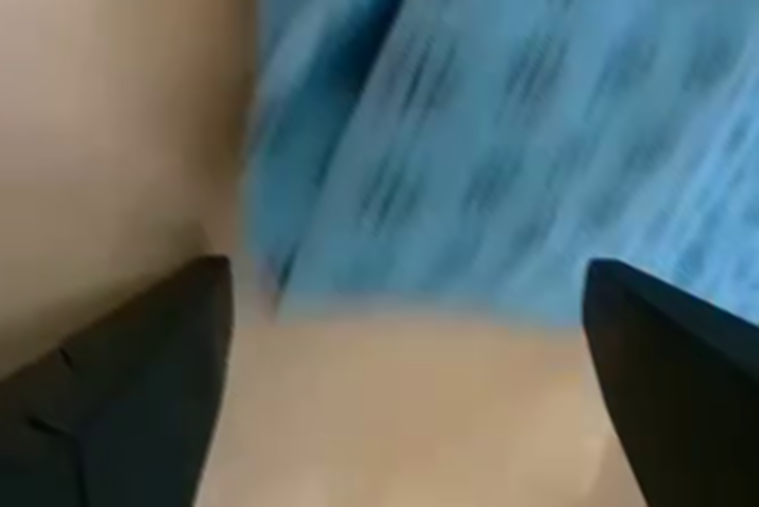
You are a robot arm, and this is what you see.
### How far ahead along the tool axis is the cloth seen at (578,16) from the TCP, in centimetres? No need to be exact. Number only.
1

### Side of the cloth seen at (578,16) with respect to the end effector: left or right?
right

